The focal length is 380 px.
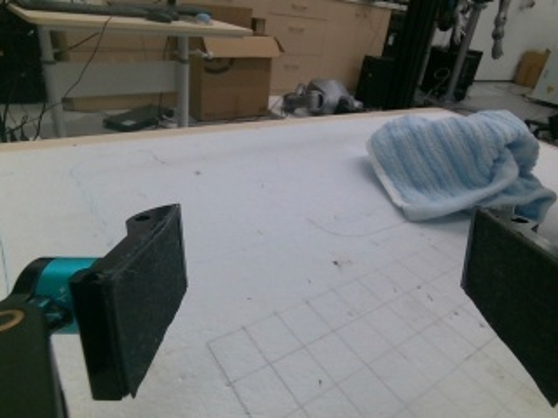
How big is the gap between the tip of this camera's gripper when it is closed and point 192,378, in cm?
9.3

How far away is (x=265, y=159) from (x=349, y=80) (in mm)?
2944

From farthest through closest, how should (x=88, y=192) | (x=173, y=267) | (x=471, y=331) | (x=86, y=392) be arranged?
(x=88, y=192), (x=471, y=331), (x=86, y=392), (x=173, y=267)

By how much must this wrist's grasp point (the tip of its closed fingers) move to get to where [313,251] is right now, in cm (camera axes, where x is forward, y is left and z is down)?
(13.6, -1.0, 2.2)

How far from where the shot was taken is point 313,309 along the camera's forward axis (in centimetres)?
20.2

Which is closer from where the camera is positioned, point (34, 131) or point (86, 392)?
point (86, 392)

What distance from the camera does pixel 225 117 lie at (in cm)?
239.6

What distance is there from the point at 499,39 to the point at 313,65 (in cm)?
185.3

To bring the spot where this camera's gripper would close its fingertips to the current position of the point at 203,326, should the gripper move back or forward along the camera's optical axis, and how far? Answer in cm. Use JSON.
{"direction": "forward", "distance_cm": 7.1}

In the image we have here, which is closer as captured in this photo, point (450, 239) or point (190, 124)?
point (450, 239)

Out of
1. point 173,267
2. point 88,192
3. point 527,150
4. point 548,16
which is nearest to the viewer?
point 173,267

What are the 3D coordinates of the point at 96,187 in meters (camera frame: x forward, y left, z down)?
(0.289, 0.138, -0.017)

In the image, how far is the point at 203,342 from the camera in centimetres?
17.5

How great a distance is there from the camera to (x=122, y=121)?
2119mm

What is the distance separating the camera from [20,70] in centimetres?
204.9

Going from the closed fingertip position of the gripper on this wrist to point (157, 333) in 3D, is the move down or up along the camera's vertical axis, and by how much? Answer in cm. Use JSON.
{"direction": "down", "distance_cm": 2.0}

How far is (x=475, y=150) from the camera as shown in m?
0.31

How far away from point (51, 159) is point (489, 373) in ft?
1.14

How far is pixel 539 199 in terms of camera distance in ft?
1.00

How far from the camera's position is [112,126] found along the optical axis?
209.3 centimetres

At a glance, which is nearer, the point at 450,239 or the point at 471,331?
the point at 471,331

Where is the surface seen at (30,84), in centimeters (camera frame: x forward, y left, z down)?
(209.3, 137.2, -69.0)

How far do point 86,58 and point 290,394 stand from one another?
2011mm

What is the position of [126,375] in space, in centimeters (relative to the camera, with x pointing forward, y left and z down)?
(6.8, 2.7, 3.0)

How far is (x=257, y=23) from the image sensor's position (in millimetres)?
2456

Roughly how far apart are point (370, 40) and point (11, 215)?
10.551 ft

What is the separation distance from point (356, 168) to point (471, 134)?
0.373 ft
